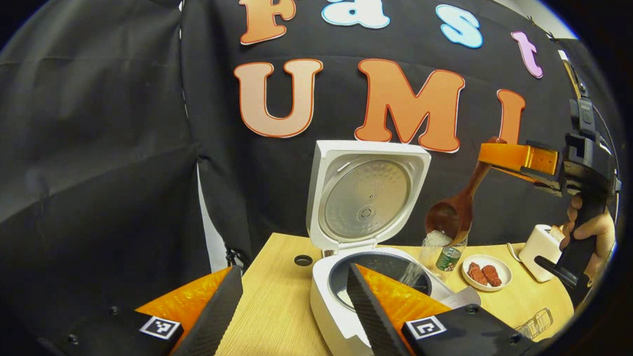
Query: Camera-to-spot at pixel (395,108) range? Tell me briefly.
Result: Roughly 24.5 inches from the viewpoint.
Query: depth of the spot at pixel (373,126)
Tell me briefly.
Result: The depth is 25.7 inches.
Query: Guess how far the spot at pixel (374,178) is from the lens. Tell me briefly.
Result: I'd estimate 14.6 inches.
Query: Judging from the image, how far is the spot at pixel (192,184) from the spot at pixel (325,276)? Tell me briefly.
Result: Best guess: 27.8 inches.
